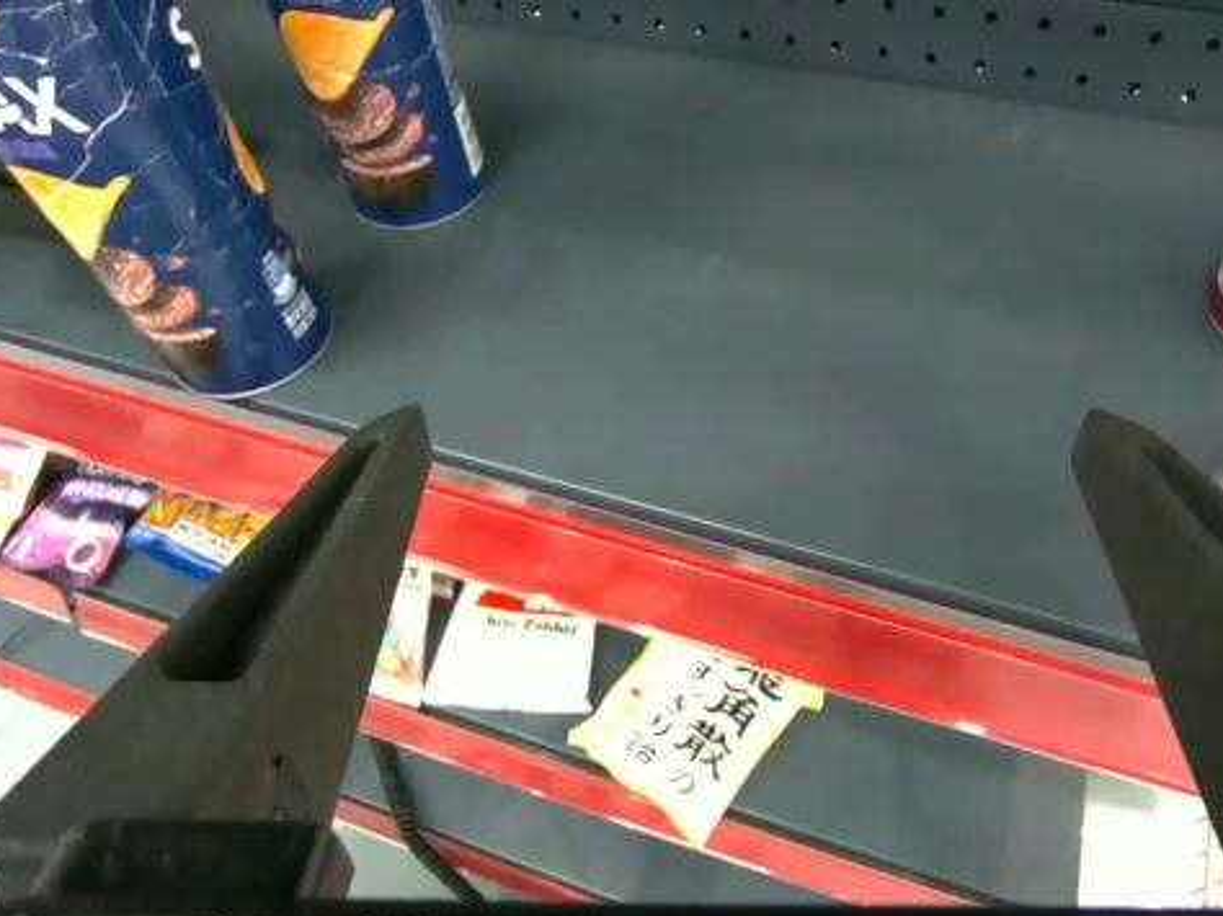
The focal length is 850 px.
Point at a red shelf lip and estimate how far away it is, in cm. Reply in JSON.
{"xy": [986, 679], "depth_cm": 26.6}
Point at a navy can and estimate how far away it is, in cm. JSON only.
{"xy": [70, 76], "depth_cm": 21.7}
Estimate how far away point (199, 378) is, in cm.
31.6
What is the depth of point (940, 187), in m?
0.392
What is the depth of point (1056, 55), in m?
0.411
